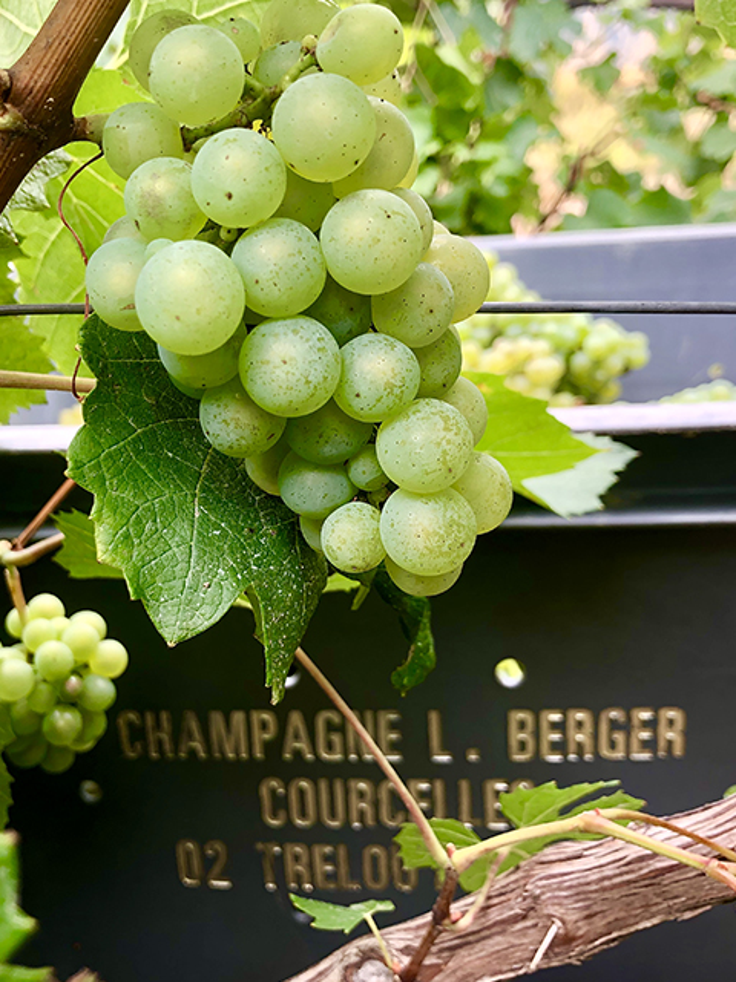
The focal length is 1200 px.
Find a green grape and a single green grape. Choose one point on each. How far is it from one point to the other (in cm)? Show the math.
Green grape: at (190, 297), depth ≈ 17.3 cm
Single green grape: at (290, 365), depth ≈ 18.1 cm
Difference across the image ≈ 1.7 cm
Depth difference = 18.1 − 17.3 = 0.8 cm
Straight-line distance = √(difference across the image² + depth difference²) = √(1.7² + 0.8²) = 1.9 cm
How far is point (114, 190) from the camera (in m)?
0.264
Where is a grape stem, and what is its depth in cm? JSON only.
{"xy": [384, 765], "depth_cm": 26.5}
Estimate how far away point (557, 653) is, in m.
0.341
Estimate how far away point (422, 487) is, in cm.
18.4
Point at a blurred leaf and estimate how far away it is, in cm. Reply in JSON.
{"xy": [339, 913], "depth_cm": 26.6}
